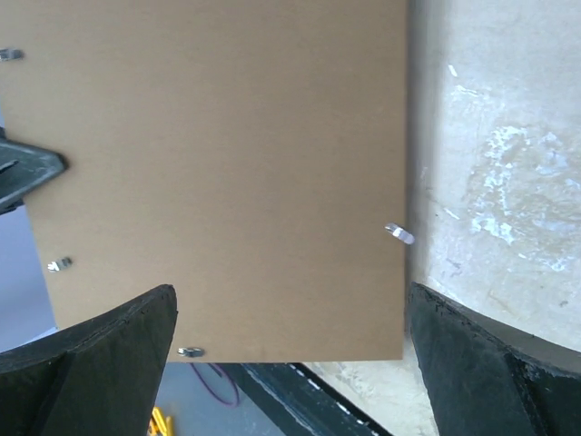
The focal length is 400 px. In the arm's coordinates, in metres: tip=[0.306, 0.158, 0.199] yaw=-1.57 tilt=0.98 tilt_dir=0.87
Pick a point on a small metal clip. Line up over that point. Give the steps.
Small metal clip: at (3, 54)
Where the gripper would land: (492, 220)
Offset right in the image: about -0.257 m
Offset up in the image: about 0.110 m
Image right, in the arm's axes = (cos(yaw), sin(yaw)) = (cos(-1.57), sin(-1.57)) = (0.001, -1.000)
Image up, in the arm's axes = (-sin(yaw), cos(yaw)) = (1.000, 0.001)
Move = offset right * image right + offset up * image up = -0.257 * (0.001, -1.000) + 0.110 * (1.000, 0.001) = (0.110, 0.257) m
Goal = tip + move = (0.306, 0.158) + (0.110, 0.257) = (0.416, 0.415) m
Distance to move = sqrt(0.110^2 + 0.257^2) = 0.280 m
Lined up to begin with (within 0.02 m)? 0.280 >= 0.02, so no
